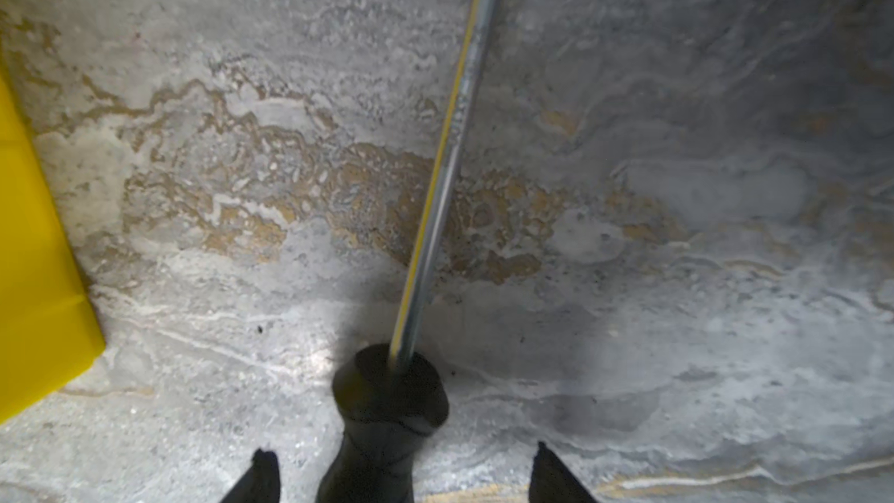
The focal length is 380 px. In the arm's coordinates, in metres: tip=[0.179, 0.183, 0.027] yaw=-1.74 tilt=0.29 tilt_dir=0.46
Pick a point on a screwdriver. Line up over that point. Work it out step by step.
Screwdriver: at (383, 408)
Spot straight below the gripper: (406, 473)
Gap right in the picture ~ -0.006 m
Gap up in the picture ~ 0.015 m
Picture right, in the arm's axes = (cos(yaw), sin(yaw)) = (cos(-1.74), sin(-1.74)) = (-0.168, -0.986)
Picture up, in the arm's axes = (-sin(yaw), cos(yaw)) = (0.986, -0.168)
Move = gap right * picture right + gap up * picture up = -0.006 * (-0.168, -0.986) + 0.015 * (0.986, -0.168) = (0.016, 0.003) m
New position = tip + move = (0.179, 0.183) + (0.016, 0.003) = (0.195, 0.186) m
Length of the move = sqrt(0.016**2 + 0.003**2) = 0.016 m
Lined up before moving (within 0.02 m)? 0.016 < 0.02, so yes
